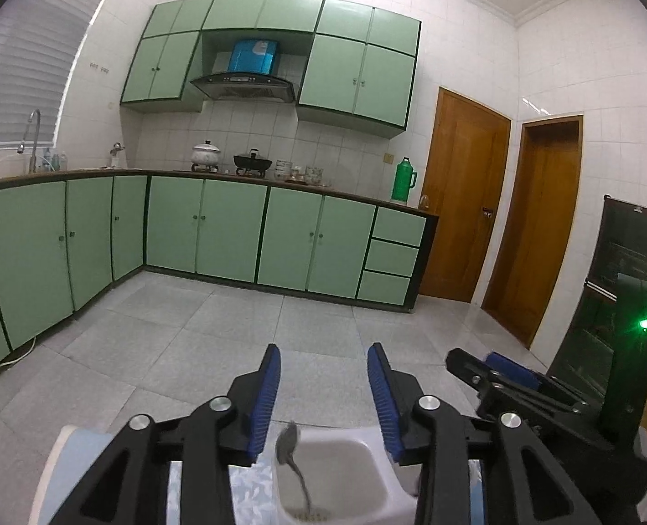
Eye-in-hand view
- How far is the point at [541, 193] beyond the point at [214, 328] as seen from the camera?
A: 0.82 meters
B: 0.58 meters
- B
- How far is the point at [433, 196] beyond the point at [99, 154] as seen from the camera?
A: 1.46 meters
B: 0.80 meters
- B
- How far is the point at [473, 119] beyond the point at [115, 215] as seen from the camera?
A: 1.18 meters
B: 0.78 meters
- B
- Distance between the point at [473, 119] and the point at [433, 196] please
A: 0.92 meters
B: 3.18 meters
C: 1.39 meters
D: 2.10 meters
- A
- Let me know the depth of the point at [157, 166].
A: 2.16 meters
B: 1.00 meters
C: 0.46 meters
- A
